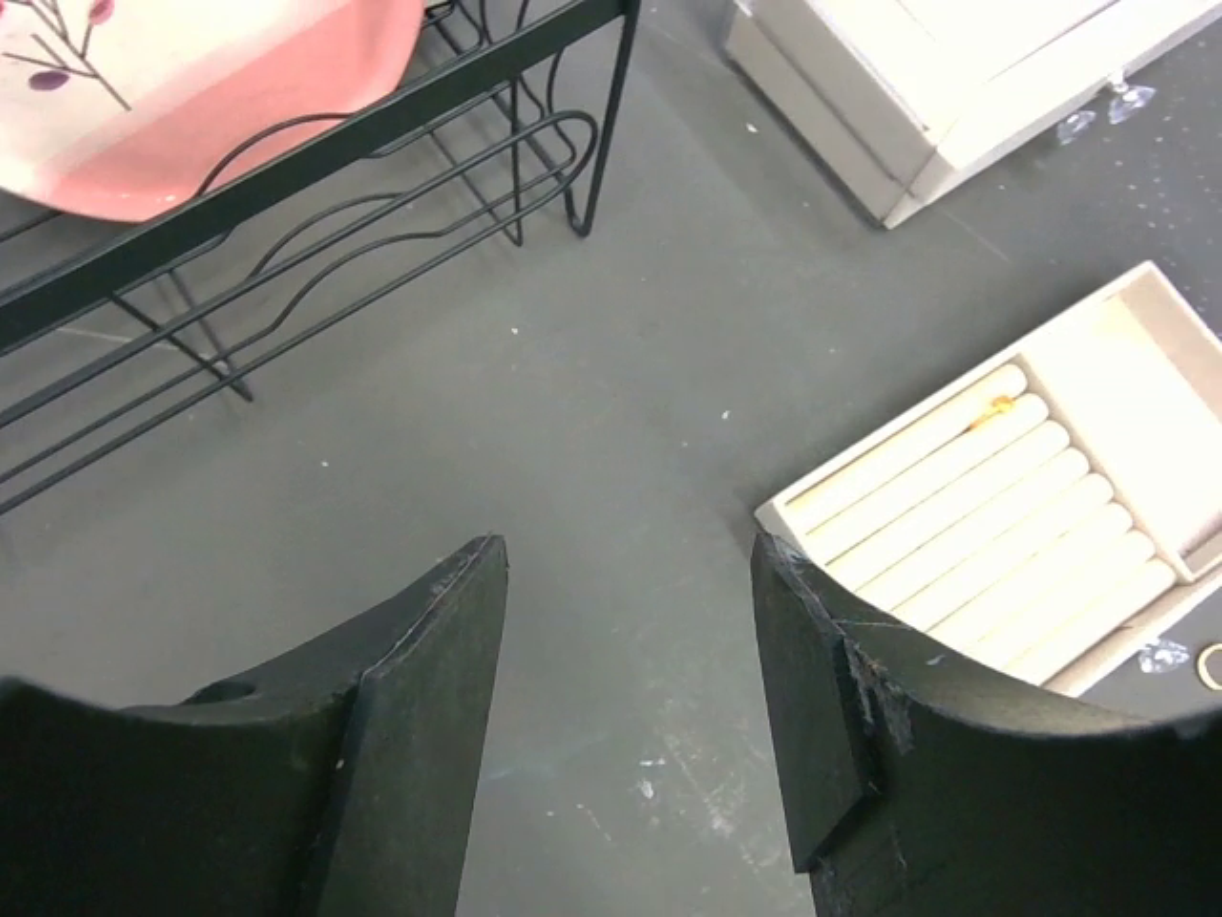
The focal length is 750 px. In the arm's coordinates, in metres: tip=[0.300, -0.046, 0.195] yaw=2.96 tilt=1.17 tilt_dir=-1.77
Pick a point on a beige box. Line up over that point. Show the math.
Beige box: pixel (1127, 367)
Going straight down, the gripper lands at: (611, 629)
Error right in the picture ≈ 0.257 m
Error up in the picture ≈ 0.128 m
Picture right, in the arm's axes = (cos(yaw), sin(yaw)) = (cos(2.96), sin(2.96)) = (-0.984, 0.181)
Picture up, in the arm's axes = (-sin(yaw), cos(yaw)) = (-0.181, -0.984)
Move = error right * picture right + error up * picture up = 0.257 * (-0.984, 0.181) + 0.128 * (-0.181, -0.984) = (-0.276, -0.079) m
Goal = tip + move = (0.300, -0.046) + (-0.276, -0.079) = (0.024, -0.125) m
Distance to move = sqrt((-0.276)^2 + (-0.079)^2) = 0.287 m
Lined up to begin with (within 0.02 m)? 0.287 >= 0.02, so no
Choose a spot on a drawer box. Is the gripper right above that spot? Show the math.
Drawer box: pixel (1028, 516)
Going straight down, the gripper lands at: (611, 629)
Error right in the picture ≈ 0.188 m
Error up in the picture ≈ 0.049 m
Picture right, in the arm's axes = (cos(yaw), sin(yaw)) = (cos(2.96), sin(2.96)) = (-0.984, 0.181)
Picture up, in the arm's axes = (-sin(yaw), cos(yaw)) = (-0.181, -0.984)
Move = error right * picture right + error up * picture up = 0.188 * (-0.984, 0.181) + 0.049 * (-0.181, -0.984) = (-0.194, -0.014) m
Goal = tip + move = (0.300, -0.046) + (-0.194, -0.014) = (0.106, -0.060) m
Distance to move = sqrt((-0.194)^2 + (-0.014)^2) = 0.195 m
Lined up (within 0.02 m)? 0.195 >= 0.02, so no
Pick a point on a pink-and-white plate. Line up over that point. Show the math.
Pink-and-white plate: pixel (128, 96)
Going straight down, the gripper lands at: (611, 629)
Error right in the picture ≈ -0.196 m
Error up in the picture ≈ 0.201 m
Picture right, in the arm's axes = (cos(yaw), sin(yaw)) = (cos(2.96), sin(2.96)) = (-0.984, 0.181)
Picture up, in the arm's axes = (-sin(yaw), cos(yaw)) = (-0.181, -0.984)
Move = error right * picture right + error up * picture up = -0.196 * (-0.984, 0.181) + 0.201 * (-0.181, -0.984) = (0.156, -0.233) m
Goal = tip + move = (0.300, -0.046) + (0.156, -0.233) = (0.456, -0.279) m
Distance to move = sqrt(0.156^2 + (-0.233)^2) = 0.280 m
Lined up to begin with (within 0.02 m)? 0.280 >= 0.02, so no
